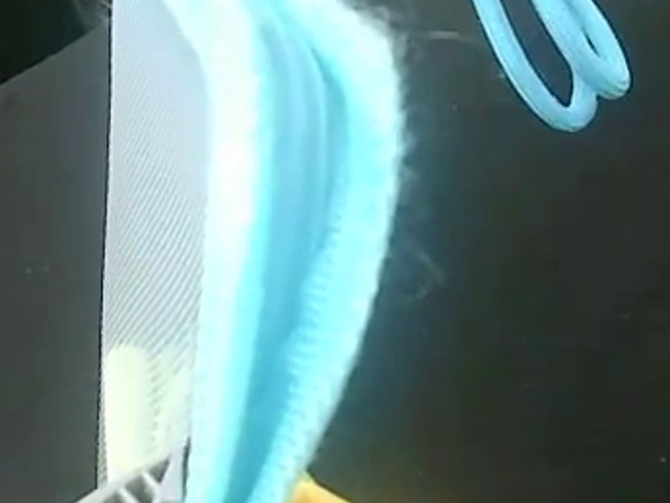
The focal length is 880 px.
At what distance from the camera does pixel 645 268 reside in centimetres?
29.6

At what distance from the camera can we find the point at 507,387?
0.916 feet

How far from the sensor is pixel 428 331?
301 mm

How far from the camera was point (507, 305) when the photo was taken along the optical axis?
0.981 feet

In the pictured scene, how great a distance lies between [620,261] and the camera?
301 millimetres

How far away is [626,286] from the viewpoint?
293 mm

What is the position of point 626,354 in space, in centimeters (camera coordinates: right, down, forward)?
(9.0, 3.2, 27.8)

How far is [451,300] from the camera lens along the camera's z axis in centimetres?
30.6

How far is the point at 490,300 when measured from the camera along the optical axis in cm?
30.2

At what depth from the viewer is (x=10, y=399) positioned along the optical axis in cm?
31.1

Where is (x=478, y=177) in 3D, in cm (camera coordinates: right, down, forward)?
(5.4, -2.8, 34.1)

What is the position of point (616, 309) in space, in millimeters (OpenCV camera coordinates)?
(90, 19, 288)
